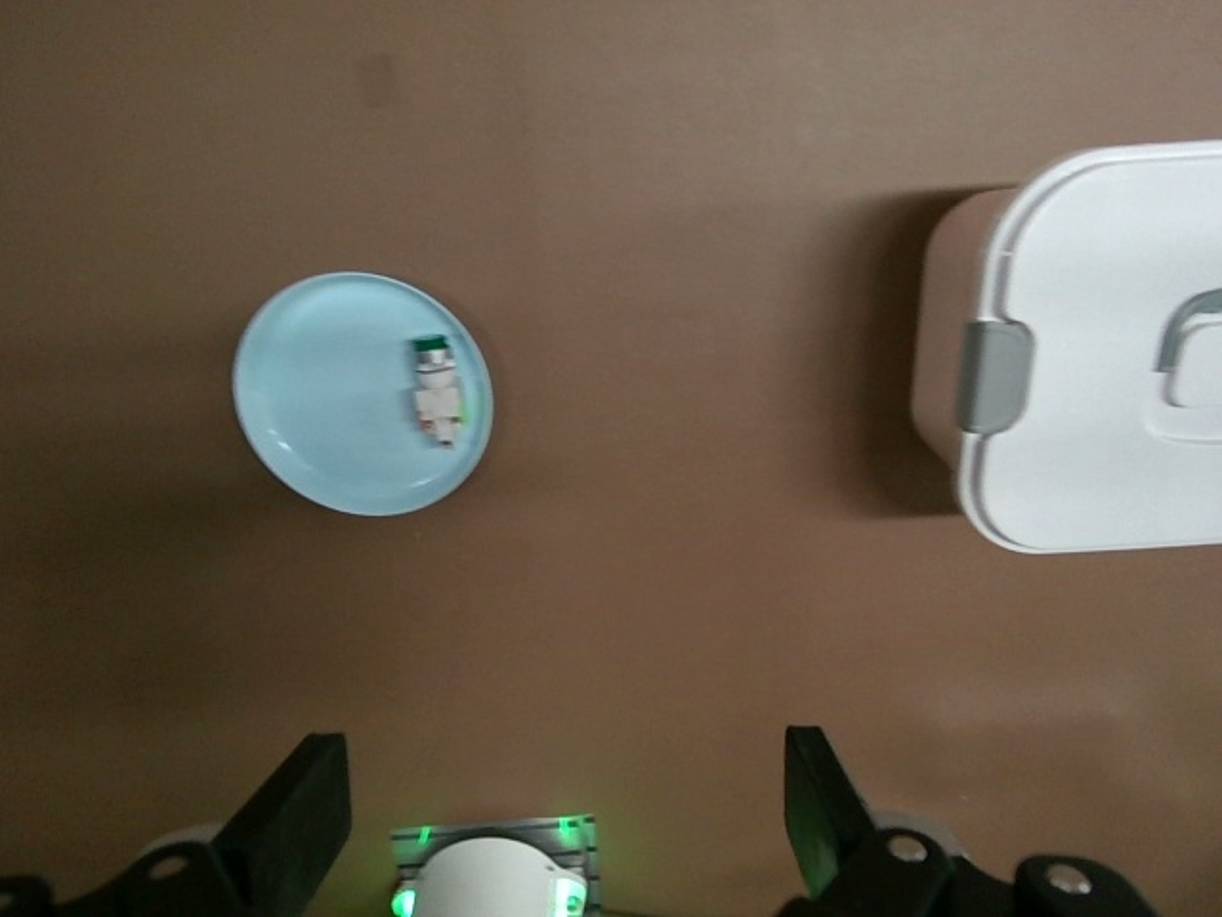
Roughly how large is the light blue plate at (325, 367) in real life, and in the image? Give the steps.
Actual size ≈ 18.7 cm
Edge pixels: (235, 394), (491, 394)
Apparent size = 491 - 235 = 256 px
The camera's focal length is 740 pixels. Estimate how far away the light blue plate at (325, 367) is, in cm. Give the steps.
Depth = focal length * actual size / apparent size = 740 * 18.7 / 256 = 54.1 cm
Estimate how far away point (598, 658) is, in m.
0.654
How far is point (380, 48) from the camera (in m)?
0.480
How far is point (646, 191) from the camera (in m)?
0.521
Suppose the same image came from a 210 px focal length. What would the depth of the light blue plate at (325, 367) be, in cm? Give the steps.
Depth = focal length * actual size / apparent size = 210 * 18.7 / 256 = 15.3 cm
